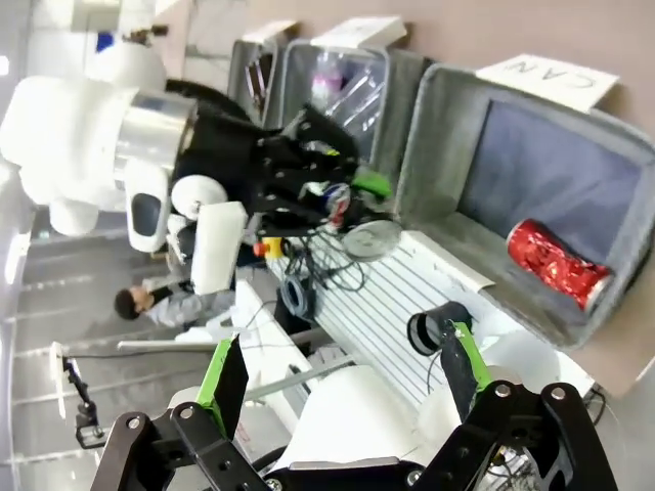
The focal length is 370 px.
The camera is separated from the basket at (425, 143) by 17.4 in.
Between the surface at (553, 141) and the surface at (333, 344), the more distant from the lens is the surface at (333, 344).
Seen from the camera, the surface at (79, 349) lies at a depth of 102.5 in.
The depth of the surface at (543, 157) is 15.0 in.
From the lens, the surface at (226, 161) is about 10.0 in away.
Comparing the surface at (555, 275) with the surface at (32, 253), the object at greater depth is the surface at (32, 253).
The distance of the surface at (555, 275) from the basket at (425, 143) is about 8.7 in.
